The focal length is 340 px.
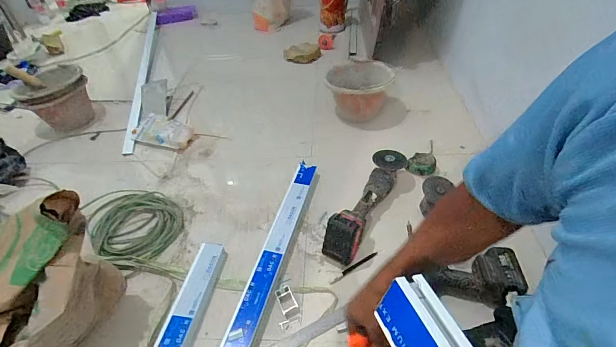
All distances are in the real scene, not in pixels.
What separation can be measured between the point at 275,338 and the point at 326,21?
158.7 centimetres

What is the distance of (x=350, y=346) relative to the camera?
619 mm

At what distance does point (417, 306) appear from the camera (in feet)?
1.054

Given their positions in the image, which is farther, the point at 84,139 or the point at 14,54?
the point at 14,54

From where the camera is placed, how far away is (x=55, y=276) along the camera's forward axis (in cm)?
61.5

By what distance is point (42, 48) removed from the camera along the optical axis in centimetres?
184.4

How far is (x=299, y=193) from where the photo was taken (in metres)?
1.003

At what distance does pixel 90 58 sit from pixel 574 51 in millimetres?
2394

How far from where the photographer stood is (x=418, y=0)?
1290 millimetres

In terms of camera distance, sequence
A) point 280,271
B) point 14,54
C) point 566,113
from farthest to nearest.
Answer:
1. point 14,54
2. point 280,271
3. point 566,113

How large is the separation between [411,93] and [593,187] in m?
1.070

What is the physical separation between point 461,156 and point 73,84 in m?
1.418

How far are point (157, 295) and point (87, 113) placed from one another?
2.950 feet

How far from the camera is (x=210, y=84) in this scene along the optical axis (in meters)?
1.583

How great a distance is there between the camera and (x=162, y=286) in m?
0.864

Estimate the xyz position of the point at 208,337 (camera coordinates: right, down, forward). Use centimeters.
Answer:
(-22.2, 36.2, 76.7)

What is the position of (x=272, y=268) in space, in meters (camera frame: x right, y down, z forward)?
(-0.088, 0.232, 0.841)

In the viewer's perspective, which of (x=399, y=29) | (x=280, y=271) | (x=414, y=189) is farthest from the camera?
(x=399, y=29)

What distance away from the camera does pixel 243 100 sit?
1614 millimetres

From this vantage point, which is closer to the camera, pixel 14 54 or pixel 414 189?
pixel 414 189

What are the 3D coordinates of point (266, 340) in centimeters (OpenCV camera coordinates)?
(-8.9, 35.8, 74.2)

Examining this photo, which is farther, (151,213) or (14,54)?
(14,54)

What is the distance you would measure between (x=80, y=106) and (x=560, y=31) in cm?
180.9
